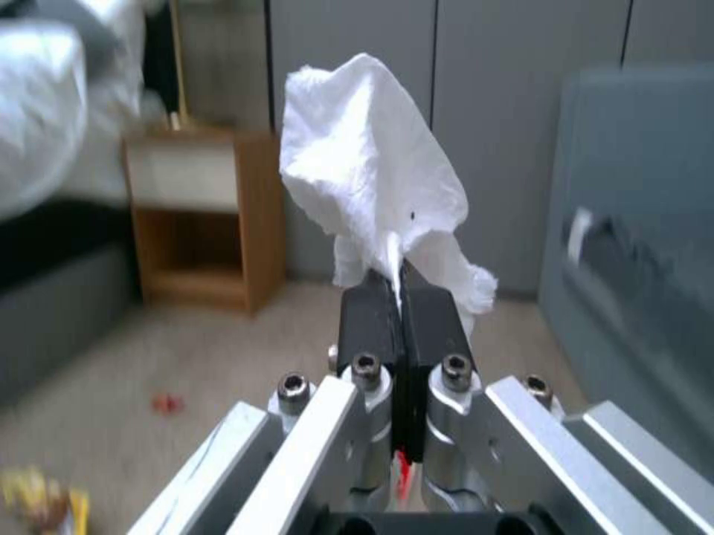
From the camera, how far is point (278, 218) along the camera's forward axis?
1.465 meters

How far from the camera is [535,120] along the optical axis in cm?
123.2

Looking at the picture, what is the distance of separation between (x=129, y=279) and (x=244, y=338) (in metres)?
0.444

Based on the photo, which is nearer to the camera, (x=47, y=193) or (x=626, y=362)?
(x=626, y=362)

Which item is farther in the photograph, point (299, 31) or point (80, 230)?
point (299, 31)

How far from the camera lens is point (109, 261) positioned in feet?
3.746

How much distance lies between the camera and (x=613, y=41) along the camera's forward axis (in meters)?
1.123

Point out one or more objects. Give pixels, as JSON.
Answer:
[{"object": "crumpled white tissue", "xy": [372, 163]}]

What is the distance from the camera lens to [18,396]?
0.869 meters

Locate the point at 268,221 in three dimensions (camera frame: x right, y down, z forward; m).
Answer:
(-0.333, -0.129, 1.369)

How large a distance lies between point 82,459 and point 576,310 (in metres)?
1.150

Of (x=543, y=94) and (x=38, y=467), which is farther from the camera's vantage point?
(x=543, y=94)

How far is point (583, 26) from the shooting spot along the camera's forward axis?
1.128m

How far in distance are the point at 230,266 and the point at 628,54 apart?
1.507m

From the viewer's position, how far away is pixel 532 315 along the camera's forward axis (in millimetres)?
1359

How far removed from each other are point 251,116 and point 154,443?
0.952m

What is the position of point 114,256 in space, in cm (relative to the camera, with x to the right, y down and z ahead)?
(-77.8, -2.4, 115.8)

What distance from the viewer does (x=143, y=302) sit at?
1.313 metres
